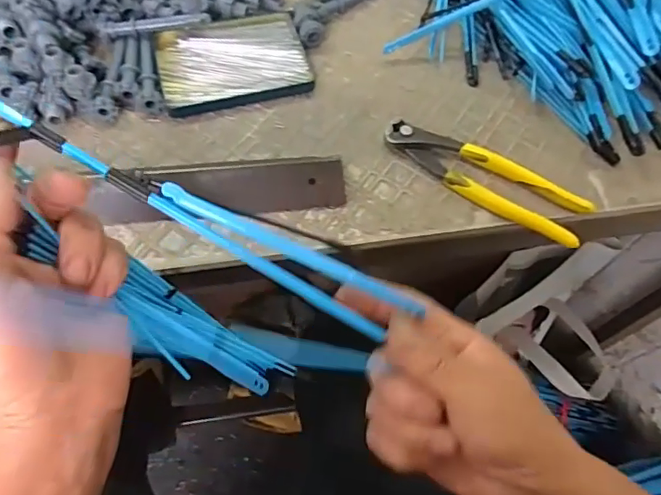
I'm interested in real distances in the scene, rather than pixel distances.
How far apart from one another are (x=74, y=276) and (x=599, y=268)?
821 mm

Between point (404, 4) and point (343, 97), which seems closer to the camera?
point (343, 97)

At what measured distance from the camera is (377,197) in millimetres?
399

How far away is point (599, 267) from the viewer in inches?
32.87

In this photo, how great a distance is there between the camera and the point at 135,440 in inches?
22.93

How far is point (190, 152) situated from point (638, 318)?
71.8cm

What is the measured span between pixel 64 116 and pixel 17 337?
0.906 ft

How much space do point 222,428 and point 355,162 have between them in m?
0.793

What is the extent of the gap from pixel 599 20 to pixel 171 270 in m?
0.400

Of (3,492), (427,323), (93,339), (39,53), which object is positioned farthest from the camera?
(39,53)

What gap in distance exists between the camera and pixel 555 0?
0.443 m

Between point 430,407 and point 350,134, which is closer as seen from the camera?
point 430,407

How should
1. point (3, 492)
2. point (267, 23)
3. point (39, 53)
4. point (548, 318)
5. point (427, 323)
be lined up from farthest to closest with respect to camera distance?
point (548, 318) → point (267, 23) → point (39, 53) → point (427, 323) → point (3, 492)

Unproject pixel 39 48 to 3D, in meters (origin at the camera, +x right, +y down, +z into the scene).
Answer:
(-0.234, -0.161, 0.414)

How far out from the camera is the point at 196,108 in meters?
0.434

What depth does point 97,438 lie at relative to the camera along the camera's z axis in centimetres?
21.7

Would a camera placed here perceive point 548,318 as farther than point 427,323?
Yes

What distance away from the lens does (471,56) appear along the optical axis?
0.465 metres

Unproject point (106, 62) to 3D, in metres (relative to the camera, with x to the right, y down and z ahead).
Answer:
(-0.192, -0.158, 0.439)

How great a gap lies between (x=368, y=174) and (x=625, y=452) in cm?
74.9

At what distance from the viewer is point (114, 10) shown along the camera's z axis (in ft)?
1.495

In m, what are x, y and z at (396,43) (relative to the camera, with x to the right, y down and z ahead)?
(0.059, -0.182, 0.458)

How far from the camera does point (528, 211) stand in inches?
15.00
